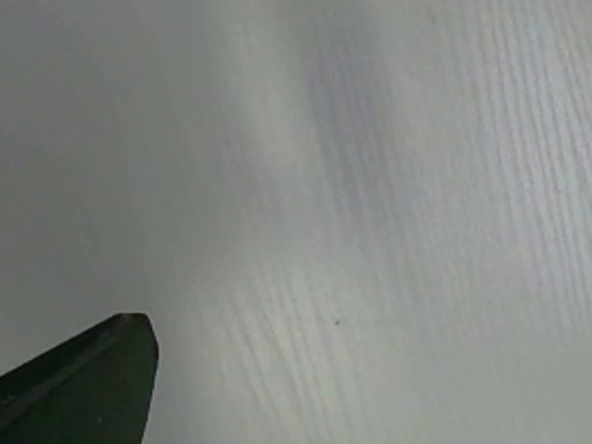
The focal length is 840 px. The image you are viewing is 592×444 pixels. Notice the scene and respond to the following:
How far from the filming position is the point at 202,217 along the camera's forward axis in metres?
0.247

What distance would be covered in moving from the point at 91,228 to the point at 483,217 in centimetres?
11.8

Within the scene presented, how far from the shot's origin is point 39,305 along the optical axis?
0.244 meters

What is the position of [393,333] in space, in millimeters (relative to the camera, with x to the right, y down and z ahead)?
(31, 35, 263)

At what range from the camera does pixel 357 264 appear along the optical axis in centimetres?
25.7

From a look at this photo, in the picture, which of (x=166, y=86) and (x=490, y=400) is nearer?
(x=166, y=86)

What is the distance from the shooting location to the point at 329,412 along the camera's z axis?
0.866 feet

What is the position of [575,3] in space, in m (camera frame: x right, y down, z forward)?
(0.087, -0.068, 0.253)

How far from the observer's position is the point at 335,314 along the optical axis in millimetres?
259

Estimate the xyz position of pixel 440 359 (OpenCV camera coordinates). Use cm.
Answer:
(4.7, 4.4, 26.7)

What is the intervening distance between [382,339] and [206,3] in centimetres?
11.4

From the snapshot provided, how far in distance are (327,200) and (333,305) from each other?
0.107 ft

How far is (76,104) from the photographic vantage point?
9.30 inches

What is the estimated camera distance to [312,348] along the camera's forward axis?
25.9 cm

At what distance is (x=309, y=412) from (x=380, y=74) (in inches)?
4.20

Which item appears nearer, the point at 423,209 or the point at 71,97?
the point at 71,97

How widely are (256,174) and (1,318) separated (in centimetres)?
8.2

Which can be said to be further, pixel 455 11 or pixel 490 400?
pixel 490 400

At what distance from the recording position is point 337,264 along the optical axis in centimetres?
25.6

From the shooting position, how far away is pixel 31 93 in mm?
234

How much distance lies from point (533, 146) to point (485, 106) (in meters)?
0.021
